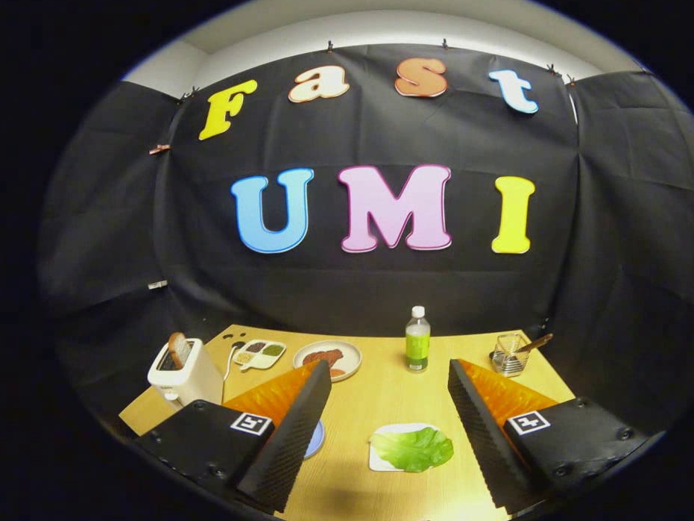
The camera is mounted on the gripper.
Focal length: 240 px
How far is pixel <276, 307> away from pixel <307, 350> in millimetres? A rough figure will do. 283 mm
Compare the depth of pixel <191, 250> and pixel <592, 177>; which is closer to the camera? pixel <592, 177>
How much farther from the camera is pixel <276, 307> than pixel <443, 235> in millimetres? A rough figure will do. 180 mm
